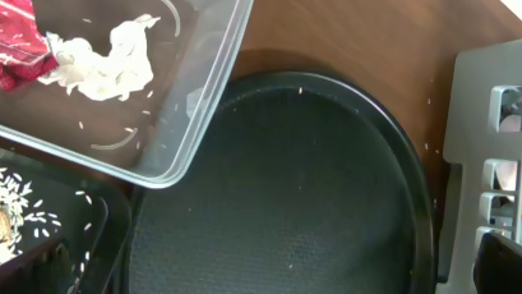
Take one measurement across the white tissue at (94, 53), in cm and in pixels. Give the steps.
Physical size ≈ 7.2 cm
Endpoints: (52, 49), (148, 60)
Apparent size = √((148 - 52)² + (60 - 49)²) = 97 px
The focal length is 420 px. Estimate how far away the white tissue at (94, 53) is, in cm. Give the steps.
Distance from the camera = focal length × physical size / apparent size = 420 × 7.2 / 97 = 31.2 cm
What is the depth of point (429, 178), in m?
0.522
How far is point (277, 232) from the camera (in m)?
0.400
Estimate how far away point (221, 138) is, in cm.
38.1
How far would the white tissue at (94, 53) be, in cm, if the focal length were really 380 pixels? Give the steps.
Distance from the camera = focal length × physical size / apparent size = 380 × 7.2 / 97 = 28.2 cm
